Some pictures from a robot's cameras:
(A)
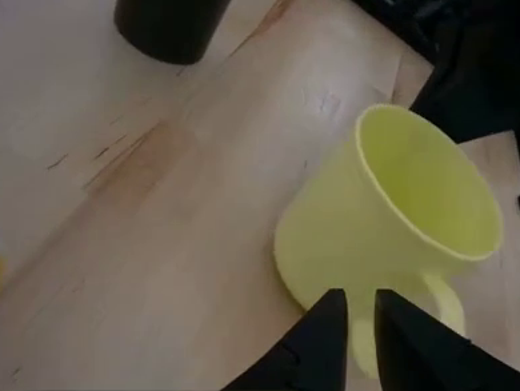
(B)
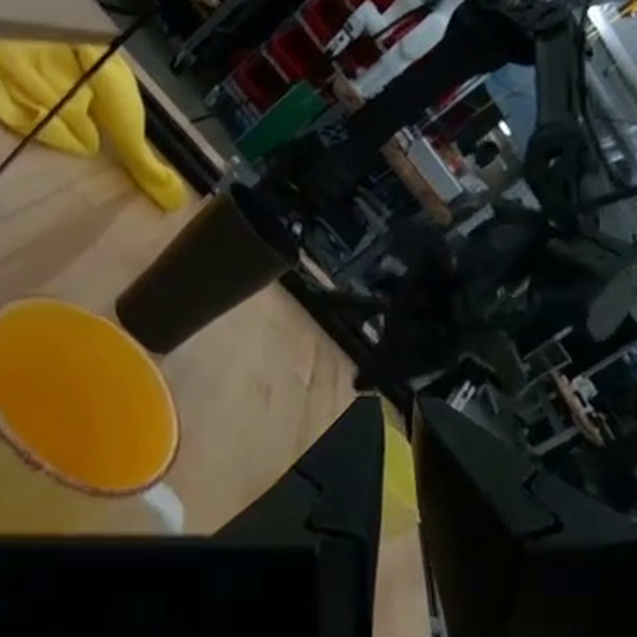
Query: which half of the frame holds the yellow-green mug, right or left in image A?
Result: Right
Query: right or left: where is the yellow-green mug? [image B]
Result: Left
